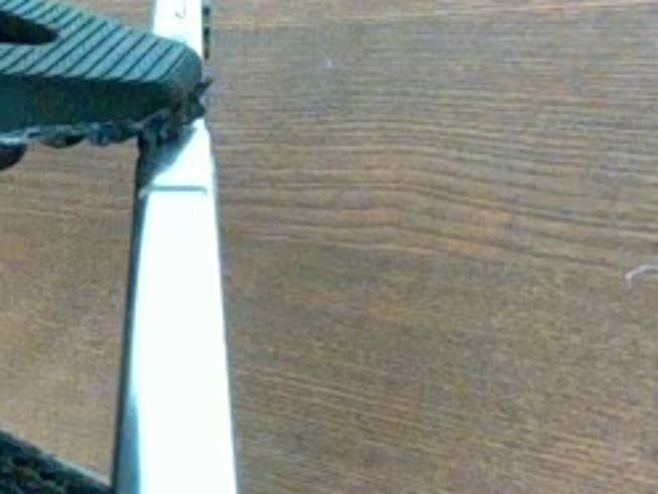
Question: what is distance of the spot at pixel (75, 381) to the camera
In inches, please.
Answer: Roughly 13.7 inches.

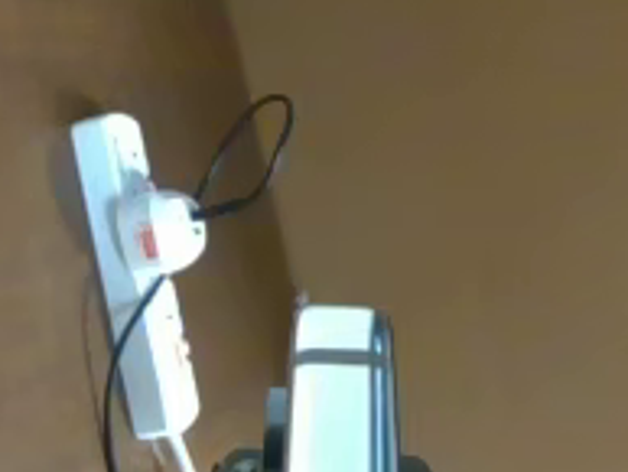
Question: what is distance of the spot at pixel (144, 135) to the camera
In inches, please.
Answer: Roughly 30.7 inches.

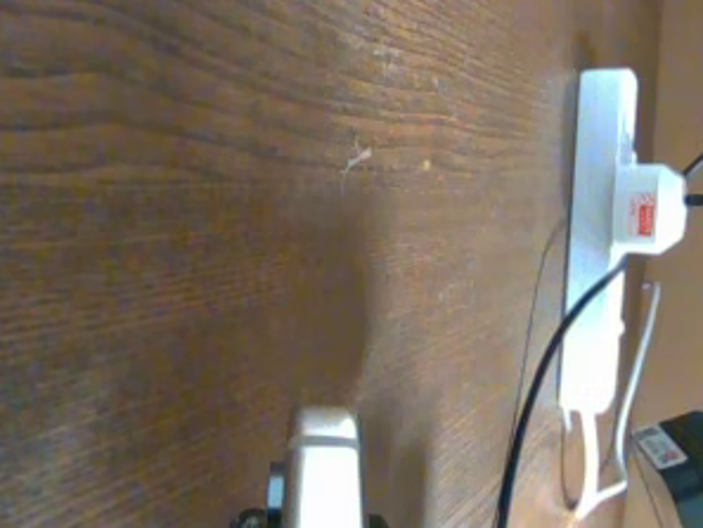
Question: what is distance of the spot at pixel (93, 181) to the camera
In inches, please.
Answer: Roughly 5.0 inches.

